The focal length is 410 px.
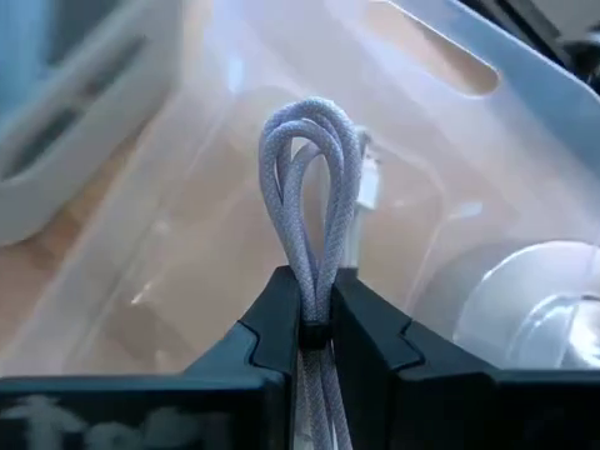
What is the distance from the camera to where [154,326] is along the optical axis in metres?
0.169

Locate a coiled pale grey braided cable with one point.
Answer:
[313,188]

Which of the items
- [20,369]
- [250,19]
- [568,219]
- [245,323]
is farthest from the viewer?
[568,219]

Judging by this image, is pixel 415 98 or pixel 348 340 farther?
pixel 415 98

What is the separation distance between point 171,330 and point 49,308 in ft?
0.165

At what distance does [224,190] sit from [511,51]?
0.173 m

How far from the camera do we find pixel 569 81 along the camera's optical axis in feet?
0.722

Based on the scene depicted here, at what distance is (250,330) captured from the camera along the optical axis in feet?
0.237

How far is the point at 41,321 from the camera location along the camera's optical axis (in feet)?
0.523

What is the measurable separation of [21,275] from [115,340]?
0.046m

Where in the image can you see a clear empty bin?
(509, 149)

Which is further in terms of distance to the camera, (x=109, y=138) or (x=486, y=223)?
(x=486, y=223)

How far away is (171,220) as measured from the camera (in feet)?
0.583

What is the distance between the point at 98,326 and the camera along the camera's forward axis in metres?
0.164

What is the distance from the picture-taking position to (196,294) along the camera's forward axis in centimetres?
17.5

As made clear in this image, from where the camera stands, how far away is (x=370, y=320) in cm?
7.9

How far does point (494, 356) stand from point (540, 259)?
0.156 feet

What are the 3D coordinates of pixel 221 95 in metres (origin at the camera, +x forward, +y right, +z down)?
(0.190, -0.037, -0.061)

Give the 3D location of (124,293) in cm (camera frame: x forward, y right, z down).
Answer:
(16.9, -7.4, 2.9)
